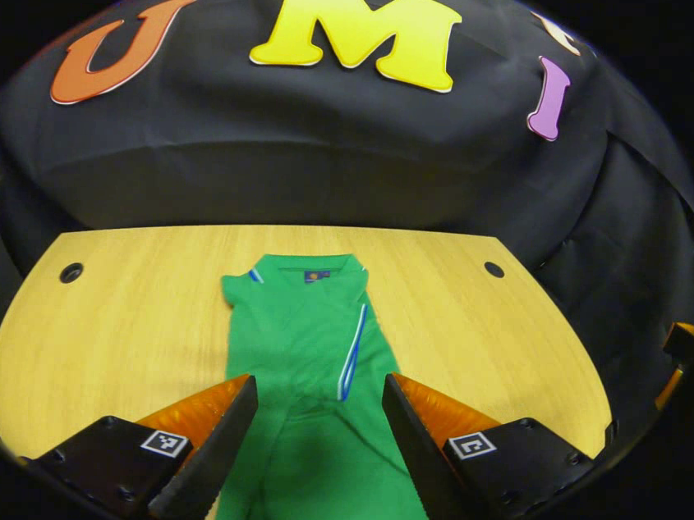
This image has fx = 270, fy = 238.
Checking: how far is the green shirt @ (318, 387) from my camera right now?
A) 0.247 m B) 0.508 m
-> A
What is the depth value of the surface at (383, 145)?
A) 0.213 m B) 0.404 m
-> B
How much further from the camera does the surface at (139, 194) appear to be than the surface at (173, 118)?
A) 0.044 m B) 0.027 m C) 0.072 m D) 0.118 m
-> C
